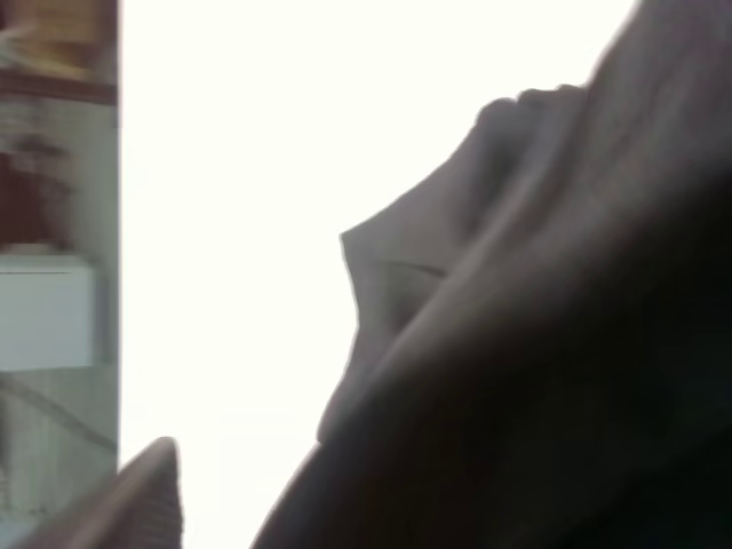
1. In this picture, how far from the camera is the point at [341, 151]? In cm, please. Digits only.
30.0
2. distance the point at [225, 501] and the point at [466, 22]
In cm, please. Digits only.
30.8
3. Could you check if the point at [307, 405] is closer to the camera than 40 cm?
Yes
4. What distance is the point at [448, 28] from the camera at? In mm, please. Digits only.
240
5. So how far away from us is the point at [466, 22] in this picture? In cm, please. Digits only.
23.3
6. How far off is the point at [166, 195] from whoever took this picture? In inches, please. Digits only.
18.6
